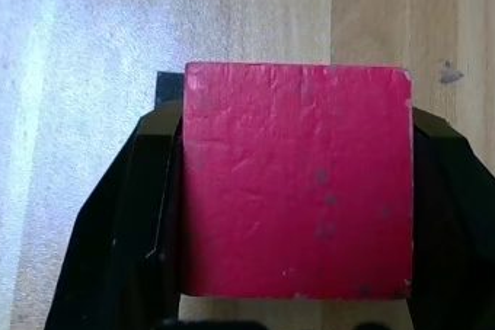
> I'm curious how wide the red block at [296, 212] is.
About 4.2 centimetres
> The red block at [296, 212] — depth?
About 10.4 centimetres
